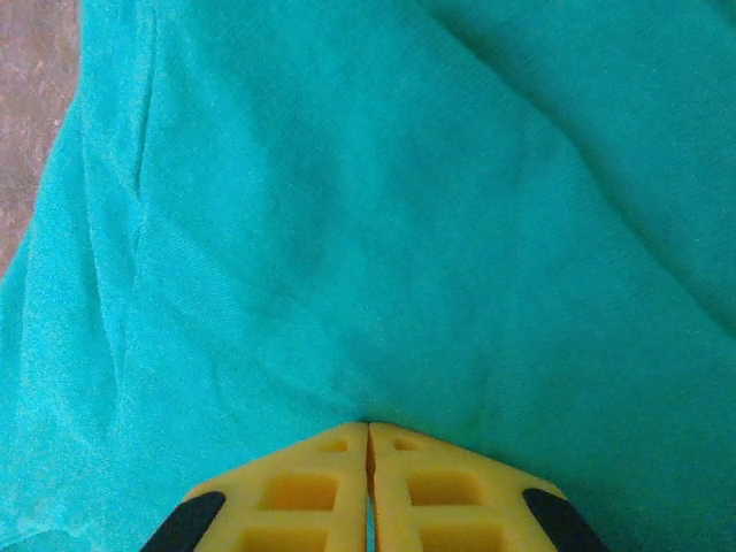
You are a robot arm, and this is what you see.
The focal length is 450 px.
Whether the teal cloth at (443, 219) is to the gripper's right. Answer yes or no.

yes

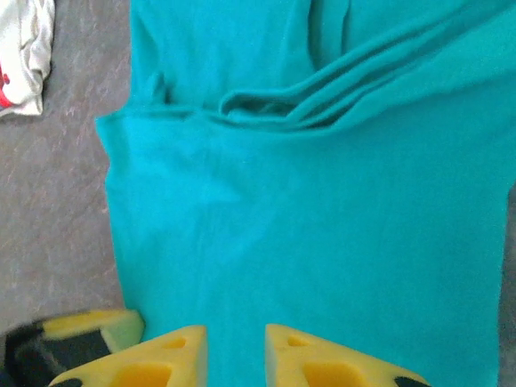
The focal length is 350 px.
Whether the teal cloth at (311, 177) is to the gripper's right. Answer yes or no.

yes

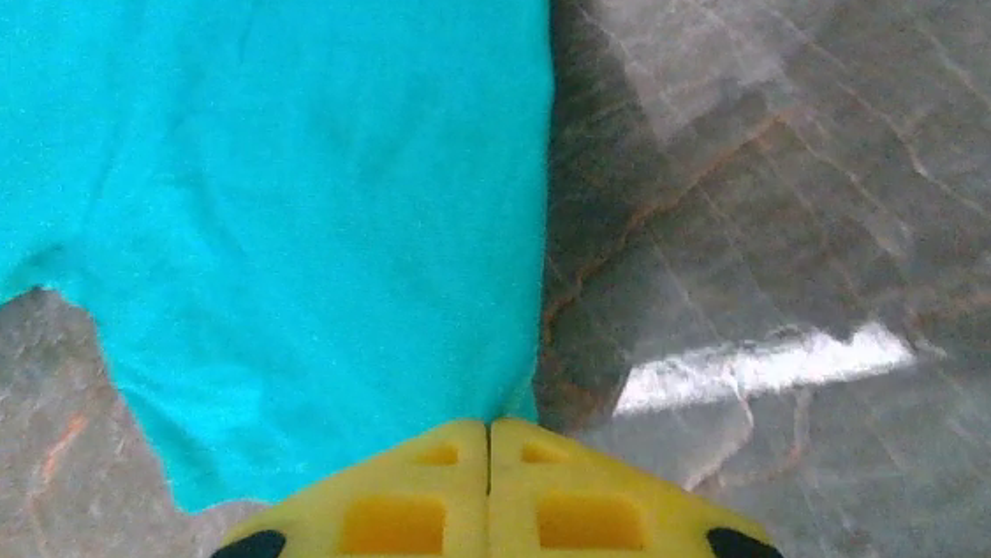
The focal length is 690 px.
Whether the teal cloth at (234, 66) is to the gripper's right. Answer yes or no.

no

